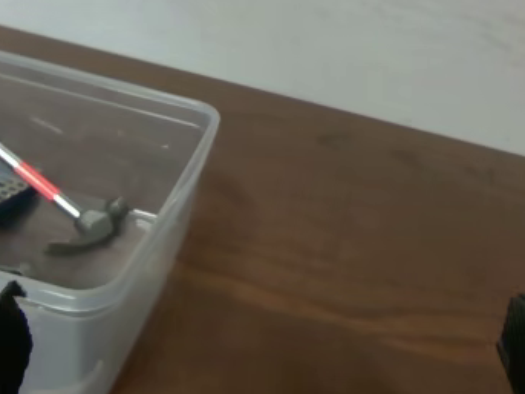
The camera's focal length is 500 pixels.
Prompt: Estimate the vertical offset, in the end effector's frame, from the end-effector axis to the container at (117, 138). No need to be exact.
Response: 67 millimetres down

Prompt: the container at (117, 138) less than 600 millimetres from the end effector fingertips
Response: Yes

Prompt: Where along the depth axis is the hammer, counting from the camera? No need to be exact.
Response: 344 millimetres

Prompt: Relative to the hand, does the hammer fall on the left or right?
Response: Left

